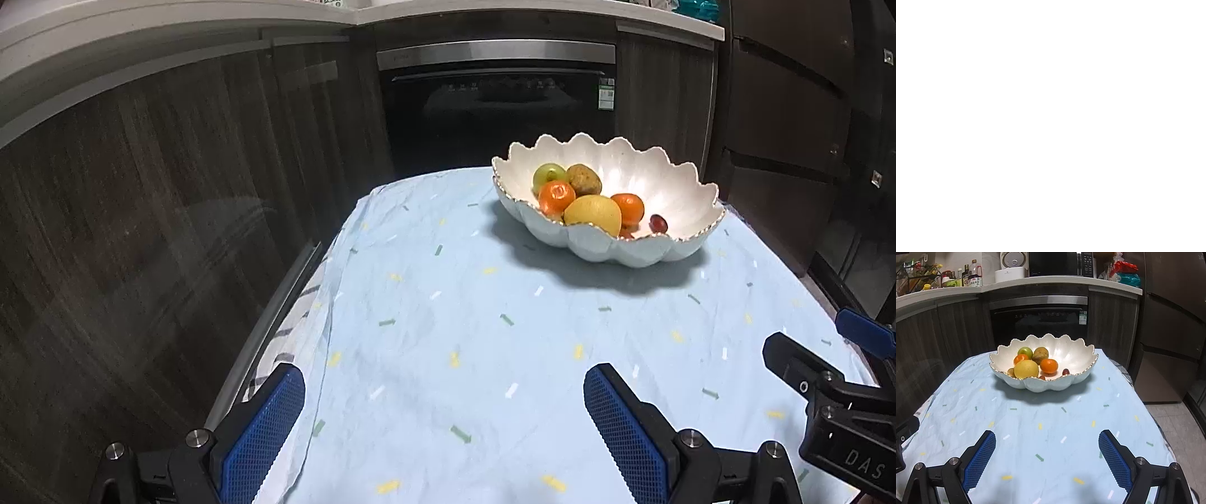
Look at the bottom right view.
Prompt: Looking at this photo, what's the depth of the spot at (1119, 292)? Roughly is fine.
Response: 655mm.

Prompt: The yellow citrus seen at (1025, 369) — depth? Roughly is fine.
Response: 319mm.

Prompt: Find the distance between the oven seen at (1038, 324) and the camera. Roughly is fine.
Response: 805mm.

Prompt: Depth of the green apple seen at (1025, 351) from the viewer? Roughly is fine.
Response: 417mm.

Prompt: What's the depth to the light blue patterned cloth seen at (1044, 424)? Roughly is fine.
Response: 245mm.

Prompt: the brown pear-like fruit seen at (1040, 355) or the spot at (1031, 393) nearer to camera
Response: The spot at (1031, 393).

